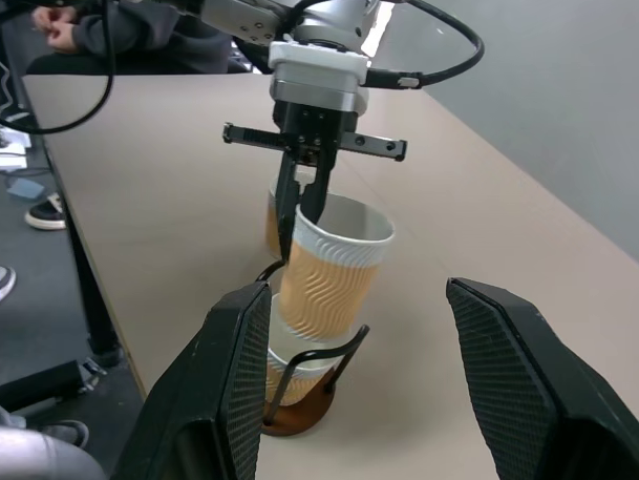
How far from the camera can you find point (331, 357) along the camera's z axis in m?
0.302

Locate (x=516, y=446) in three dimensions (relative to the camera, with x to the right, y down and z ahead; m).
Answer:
(0.033, 0.035, 0.070)

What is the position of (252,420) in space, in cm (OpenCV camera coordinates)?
(-1.2, 3.3, 7.6)

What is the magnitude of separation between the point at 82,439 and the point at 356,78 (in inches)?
40.75

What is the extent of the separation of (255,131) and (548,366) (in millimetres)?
265

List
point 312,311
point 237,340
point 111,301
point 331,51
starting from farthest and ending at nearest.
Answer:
point 111,301 → point 312,311 → point 331,51 → point 237,340

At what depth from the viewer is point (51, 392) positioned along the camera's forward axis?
90.8 cm

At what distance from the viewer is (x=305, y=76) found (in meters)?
0.233

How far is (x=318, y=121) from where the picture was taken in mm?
261

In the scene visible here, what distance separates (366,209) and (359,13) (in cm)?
13.3

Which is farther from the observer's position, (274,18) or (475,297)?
(274,18)

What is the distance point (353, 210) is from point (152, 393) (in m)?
0.253

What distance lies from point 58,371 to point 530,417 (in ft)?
3.604

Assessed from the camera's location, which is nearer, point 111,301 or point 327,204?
point 327,204

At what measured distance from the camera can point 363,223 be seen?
308 mm

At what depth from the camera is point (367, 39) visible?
0.946ft

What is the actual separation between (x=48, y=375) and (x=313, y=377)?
865 millimetres

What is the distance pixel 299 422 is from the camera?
354mm

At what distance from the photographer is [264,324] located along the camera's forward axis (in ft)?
0.305

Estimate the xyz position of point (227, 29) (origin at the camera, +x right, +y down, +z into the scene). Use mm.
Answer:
(-68, -156, 303)

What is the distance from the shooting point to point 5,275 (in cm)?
115.3

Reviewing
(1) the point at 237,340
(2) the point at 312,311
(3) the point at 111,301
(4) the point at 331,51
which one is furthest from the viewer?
(3) the point at 111,301
